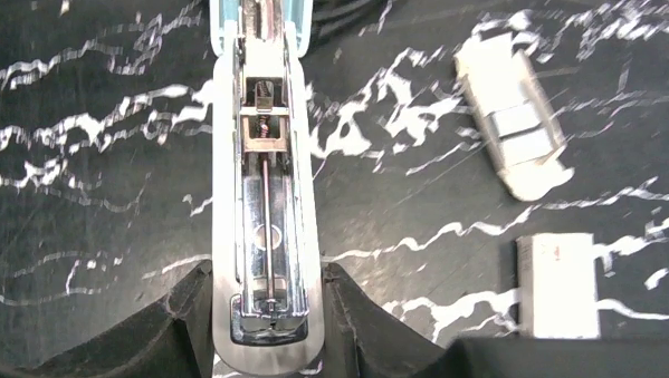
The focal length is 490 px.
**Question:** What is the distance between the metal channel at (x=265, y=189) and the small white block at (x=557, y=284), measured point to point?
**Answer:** 15.4 centimeters

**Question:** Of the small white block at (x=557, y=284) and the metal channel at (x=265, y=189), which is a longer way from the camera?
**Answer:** the small white block

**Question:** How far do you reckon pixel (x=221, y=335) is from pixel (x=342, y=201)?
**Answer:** 13.5 centimeters

